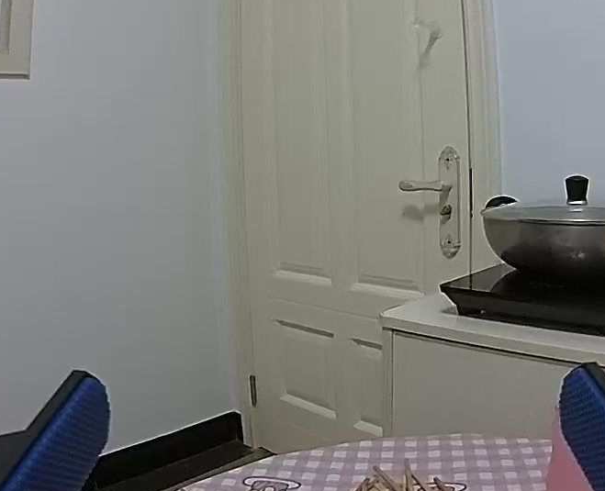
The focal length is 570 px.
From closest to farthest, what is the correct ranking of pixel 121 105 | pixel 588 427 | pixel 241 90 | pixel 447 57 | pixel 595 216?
1. pixel 588 427
2. pixel 595 216
3. pixel 447 57
4. pixel 121 105
5. pixel 241 90

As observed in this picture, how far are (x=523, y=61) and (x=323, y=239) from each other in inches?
29.65

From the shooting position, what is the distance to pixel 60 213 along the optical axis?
1545mm

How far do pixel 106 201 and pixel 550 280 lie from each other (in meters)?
1.293

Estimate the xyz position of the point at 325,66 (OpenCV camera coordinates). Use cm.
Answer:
(6.1, -49.9, 153.1)

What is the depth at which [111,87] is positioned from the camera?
1618 mm

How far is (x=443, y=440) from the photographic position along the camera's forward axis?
1.855ft

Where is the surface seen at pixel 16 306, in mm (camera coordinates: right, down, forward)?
(-817, 181, 1469)

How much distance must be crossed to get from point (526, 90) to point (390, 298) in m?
0.633

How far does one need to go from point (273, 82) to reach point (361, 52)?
35.6cm

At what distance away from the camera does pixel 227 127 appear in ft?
6.043

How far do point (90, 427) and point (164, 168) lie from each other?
68.12 inches

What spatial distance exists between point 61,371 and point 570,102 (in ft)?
5.015

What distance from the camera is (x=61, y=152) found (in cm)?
153.0

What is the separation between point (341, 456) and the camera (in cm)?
55.3

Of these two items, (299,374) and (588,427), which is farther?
(299,374)

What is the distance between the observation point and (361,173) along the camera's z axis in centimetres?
148.3

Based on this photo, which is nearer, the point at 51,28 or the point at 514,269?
the point at 514,269

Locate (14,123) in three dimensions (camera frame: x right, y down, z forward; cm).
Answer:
(-81.5, -33.0, 142.7)

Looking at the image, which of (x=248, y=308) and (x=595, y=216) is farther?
(x=248, y=308)

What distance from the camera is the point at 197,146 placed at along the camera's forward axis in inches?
72.37

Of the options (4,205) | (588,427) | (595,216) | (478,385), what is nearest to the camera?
(588,427)

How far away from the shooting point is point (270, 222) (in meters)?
1.773
